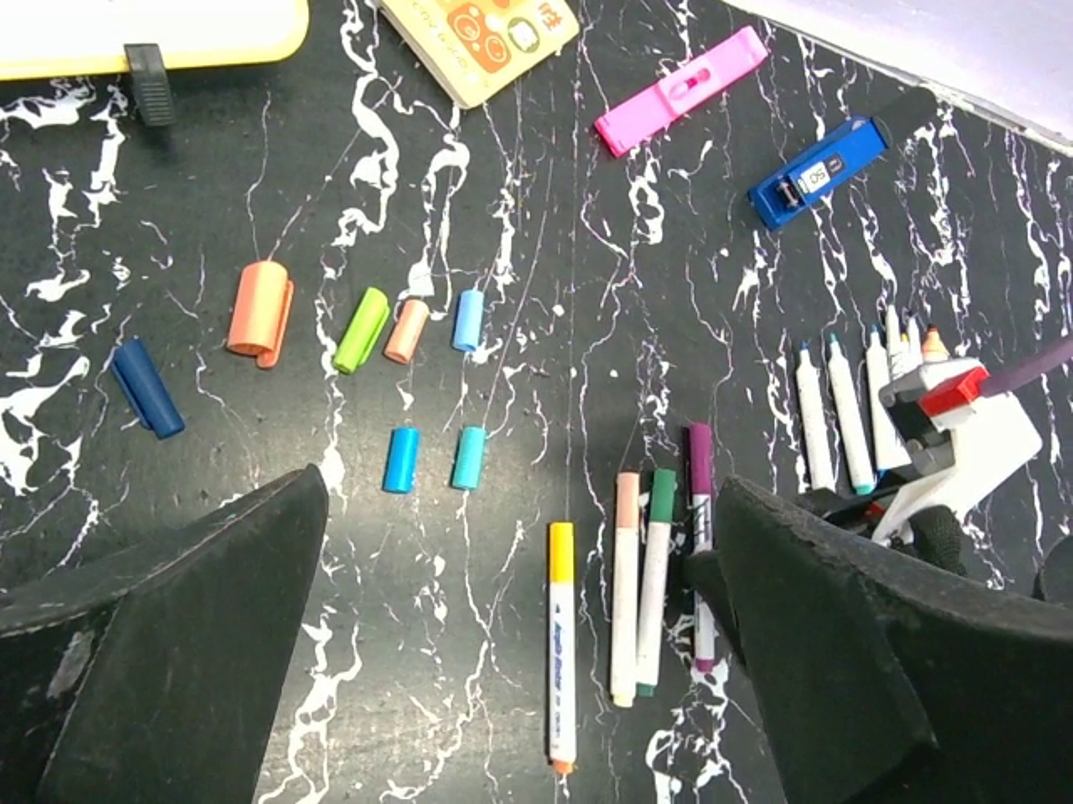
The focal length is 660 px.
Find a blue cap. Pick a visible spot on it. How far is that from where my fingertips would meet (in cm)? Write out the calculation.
Where the fingertips would meet: pixel (516, 490), depth ~ 14.9 cm
Blue cap: pixel (131, 367), depth ~ 26.8 cm
Ahead = object depth - fingertip depth = 26.8 - 14.9 = 11.9 cm
Right of the fingertips ~ -16.0 cm
Down from the fingertips ~ -3.5 cm
Straight-line distance = sqrt(ahead**2 + right**2 + down**2) = sqrt(11.9**2 + (-16.0)**2 + (-3.5)**2) = 20.2 cm
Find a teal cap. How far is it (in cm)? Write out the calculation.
Location: (661, 511)
Edge pixels: (660, 522), (666, 470)
Size in pixels = sqrt((666 - 660)**2 + (522 - 470)**2) = 52 px
Physical size ~ 2.9 cm
Distance from the camera = focal length * physical size / size in pixels = 660 * 2.9 / 52 = 36.8 cm
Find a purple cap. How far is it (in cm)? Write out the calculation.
Location: (698, 431)
Edge pixels: (700, 424), (700, 493)
Size in pixels = 493 - 424 = 69 px
Physical size ~ 4.0 cm
Distance from the camera = focal length * physical size / size in pixels = 660 * 4.0 / 69 = 38.3 cm
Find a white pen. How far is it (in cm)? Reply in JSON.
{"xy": [817, 451], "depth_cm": 42.8}
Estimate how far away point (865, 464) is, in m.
0.443
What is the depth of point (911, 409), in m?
0.252
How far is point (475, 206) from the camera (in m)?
0.358
